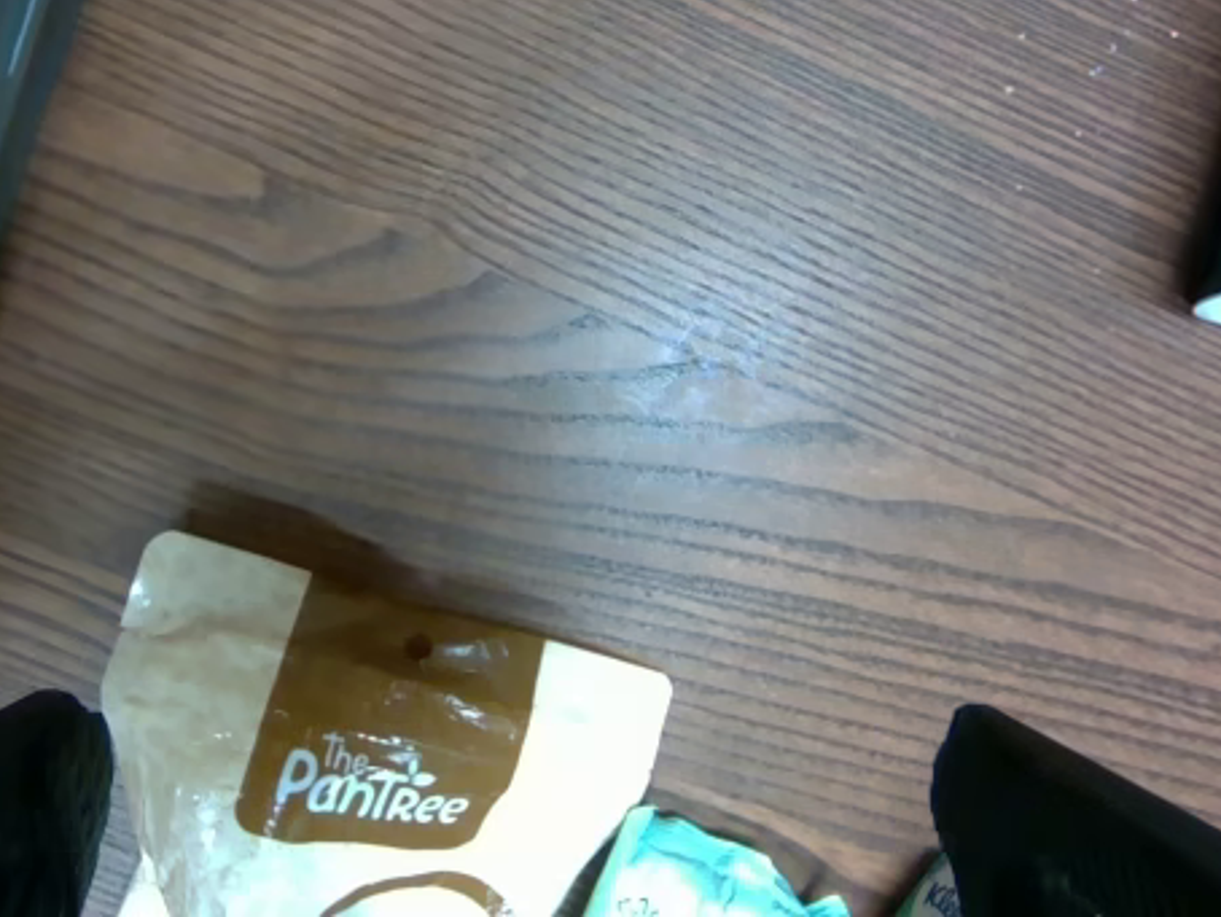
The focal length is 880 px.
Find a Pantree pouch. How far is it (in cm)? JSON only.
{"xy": [385, 754], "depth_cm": 22.8}
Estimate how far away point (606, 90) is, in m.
0.246
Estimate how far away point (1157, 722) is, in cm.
27.6
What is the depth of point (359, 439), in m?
0.251
